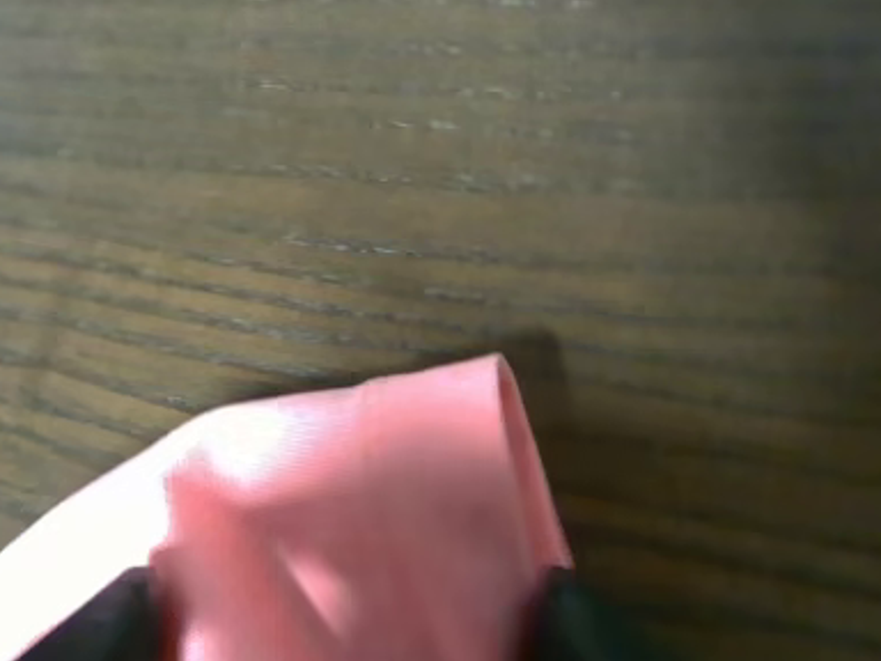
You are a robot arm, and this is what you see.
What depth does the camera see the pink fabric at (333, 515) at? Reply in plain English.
The picture puts the pink fabric at (333, 515) at a depth of 9.7 cm.
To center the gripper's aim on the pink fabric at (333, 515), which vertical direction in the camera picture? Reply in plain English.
Going by the hand-eye camera, the hand must shift toward the pink fabric at (333, 515) up.
